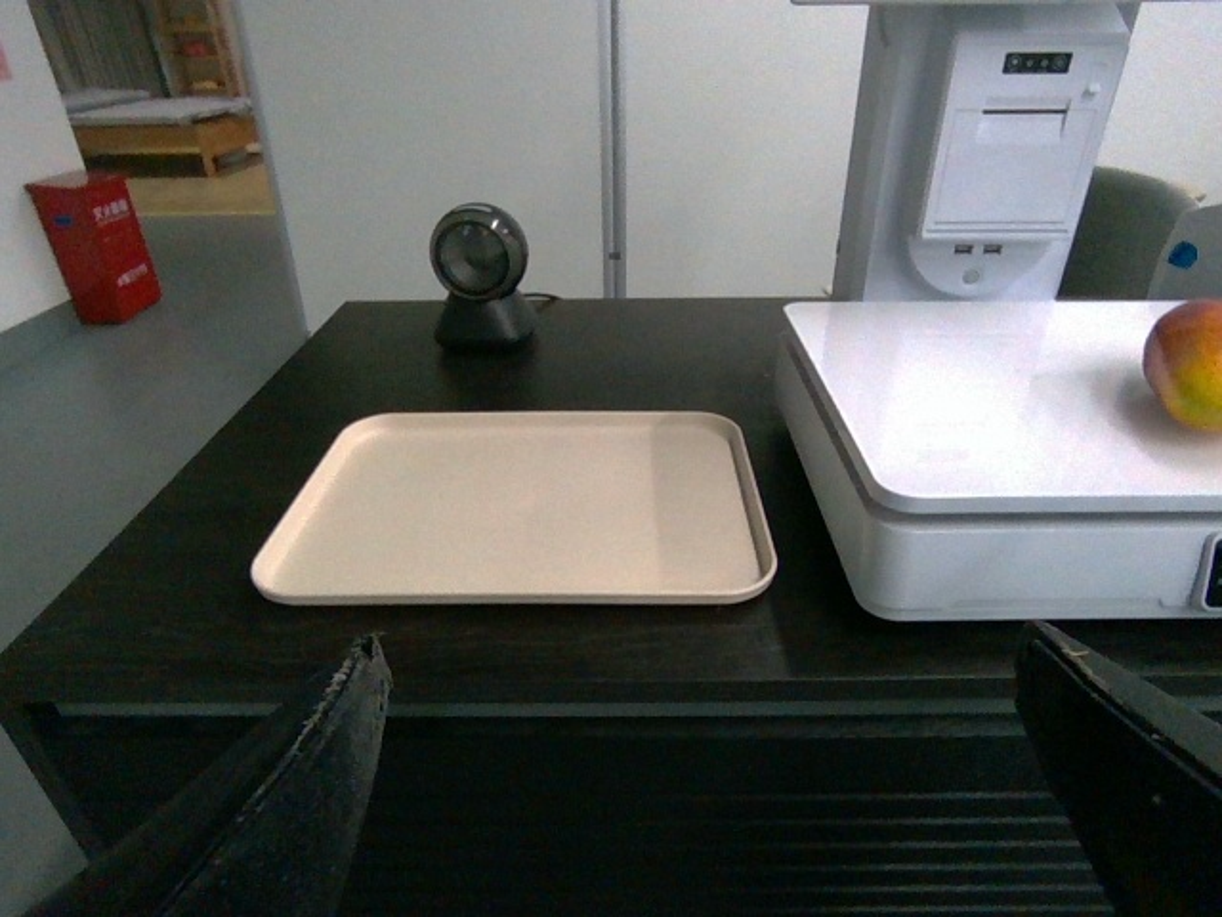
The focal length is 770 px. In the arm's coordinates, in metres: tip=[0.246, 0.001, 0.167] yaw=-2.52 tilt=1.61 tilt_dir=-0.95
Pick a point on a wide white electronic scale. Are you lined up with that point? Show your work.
Wide white electronic scale: pixel (1024, 526)
Where the gripper would land if lowered vertically: below the image
Offset right in the image ≈ 0.182 m
Offset up in the image ≈ 0.229 m
Image right, in the arm's axes = (cos(yaw), sin(yaw)) = (cos(-2.52), sin(-2.52)) = (-0.813, -0.582)
Image up, in the arm's axes = (-sin(yaw), cos(yaw)) = (0.582, -0.813)
Move = offset right · image right + offset up · image up = 0.182 · (-0.813, -0.582) + 0.229 · (0.582, -0.813) = (-0.015, -0.292) m
New position = tip + move = (0.246, 0.001) + (-0.015, -0.292) = (0.231, -0.291) m
Length of the move = √((-0.015)² + (-0.292)²) = 0.292 m
Lined up (within 0.02 m)? 0.292 ≥ 0.02, so no
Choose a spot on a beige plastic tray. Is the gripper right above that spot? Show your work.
Beige plastic tray: pixel (426, 507)
Where the gripper would land if lowered vertically: below the image
Offset right in the image ≈ -0.139 m
Offset up in the image ≈ 0.362 m
Image right, in the arm's axes = (cos(yaw), sin(yaw)) = (cos(-2.52), sin(-2.52)) = (-0.813, -0.582)
Image up, in the arm's axes = (-sin(yaw), cos(yaw)) = (0.582, -0.813)
Move = offset right · image right + offset up · image up = -0.139 · (-0.813, -0.582) + 0.362 · (0.582, -0.813) = (0.324, -0.213) m
New position = tip + move = (0.246, 0.001) + (0.324, -0.213) = (0.570, -0.212) m
Length of the move = √(0.324² + (-0.213)²) = 0.388 m
Lined up (within 0.02 m)? 0.388 ≥ 0.02, so no
